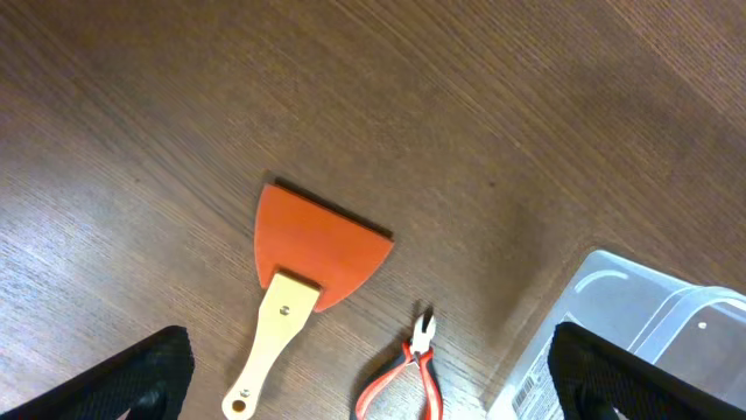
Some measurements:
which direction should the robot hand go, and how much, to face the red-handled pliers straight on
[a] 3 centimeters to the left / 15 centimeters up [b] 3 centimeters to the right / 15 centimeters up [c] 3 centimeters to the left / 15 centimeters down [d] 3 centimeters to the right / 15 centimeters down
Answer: [d] 3 centimeters to the right / 15 centimeters down
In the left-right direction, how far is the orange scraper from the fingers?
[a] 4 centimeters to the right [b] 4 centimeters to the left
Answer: [b] 4 centimeters to the left
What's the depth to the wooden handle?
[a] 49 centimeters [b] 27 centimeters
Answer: [b] 27 centimeters
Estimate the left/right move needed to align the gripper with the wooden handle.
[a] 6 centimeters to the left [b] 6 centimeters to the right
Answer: [a] 6 centimeters to the left
